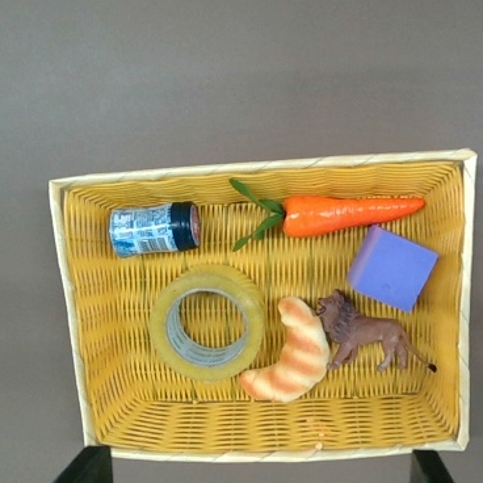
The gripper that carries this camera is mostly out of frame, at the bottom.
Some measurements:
Relative to where the hand is now, is the tape at pixel [198, 362] left or right? left
The yellow basket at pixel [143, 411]: nearer than 19 cm to the end effector's fingertips? True or false? False
gripper pushed 10 cm where it points... still short of the tape at pixel [198, 362]? True or false? True
